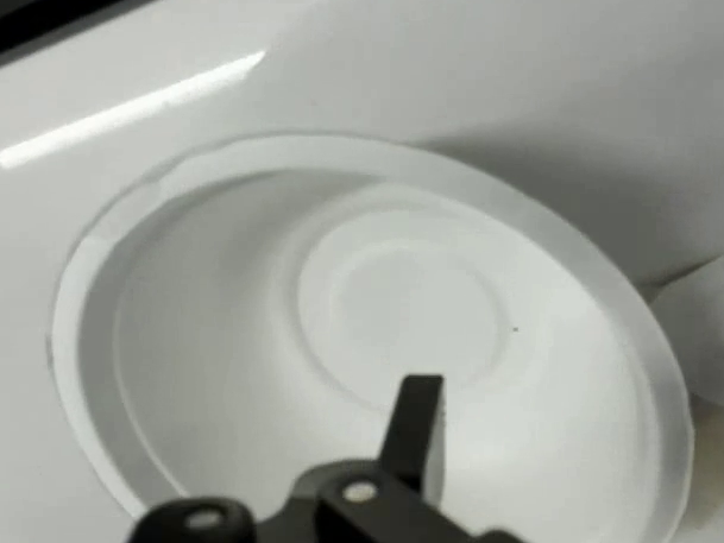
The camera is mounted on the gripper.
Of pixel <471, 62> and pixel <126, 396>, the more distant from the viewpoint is pixel <126, 396>.
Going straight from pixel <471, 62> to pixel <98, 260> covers 9.9 centimeters.
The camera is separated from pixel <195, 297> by 24.8 centimeters.
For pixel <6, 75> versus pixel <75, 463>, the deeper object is pixel <75, 463>.
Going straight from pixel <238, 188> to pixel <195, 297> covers 4.4 centimeters.
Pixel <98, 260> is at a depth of 21.7 centimeters.
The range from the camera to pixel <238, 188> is 21.7 centimeters.
